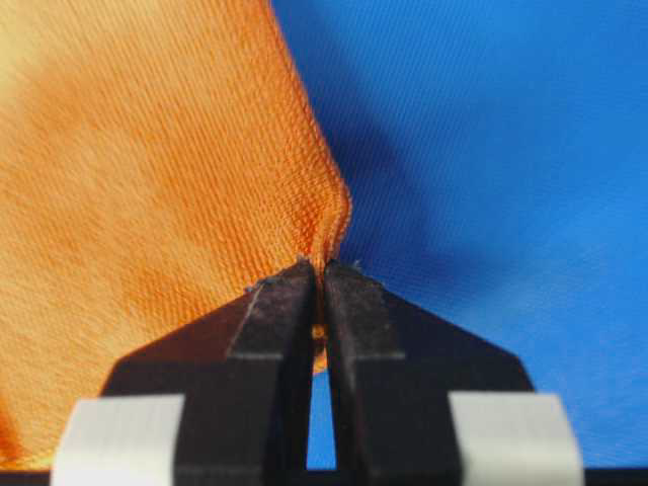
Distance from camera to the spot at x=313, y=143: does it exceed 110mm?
yes

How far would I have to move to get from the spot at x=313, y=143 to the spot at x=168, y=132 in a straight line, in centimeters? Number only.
4

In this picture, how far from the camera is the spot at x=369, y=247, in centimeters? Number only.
19

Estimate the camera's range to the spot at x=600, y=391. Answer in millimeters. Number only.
189

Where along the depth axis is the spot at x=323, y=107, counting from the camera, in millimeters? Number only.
188

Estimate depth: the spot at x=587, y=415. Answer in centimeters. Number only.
19

